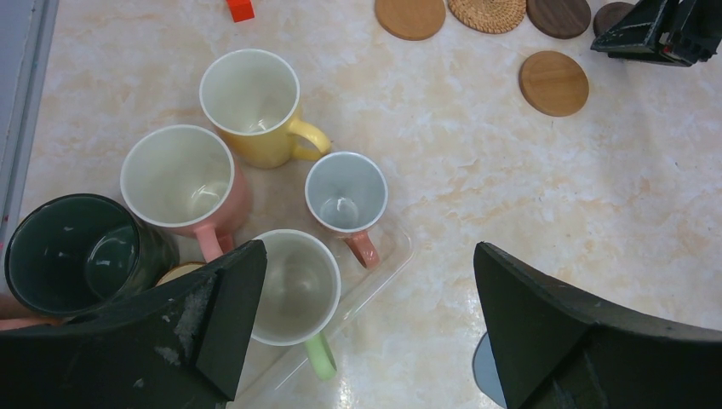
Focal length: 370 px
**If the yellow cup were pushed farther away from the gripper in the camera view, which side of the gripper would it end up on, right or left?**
Left

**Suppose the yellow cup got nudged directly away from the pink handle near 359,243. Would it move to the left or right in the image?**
Left

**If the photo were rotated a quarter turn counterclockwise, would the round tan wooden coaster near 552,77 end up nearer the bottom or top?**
Top

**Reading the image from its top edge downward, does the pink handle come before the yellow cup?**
No

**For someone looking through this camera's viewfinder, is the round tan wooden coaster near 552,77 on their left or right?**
Right

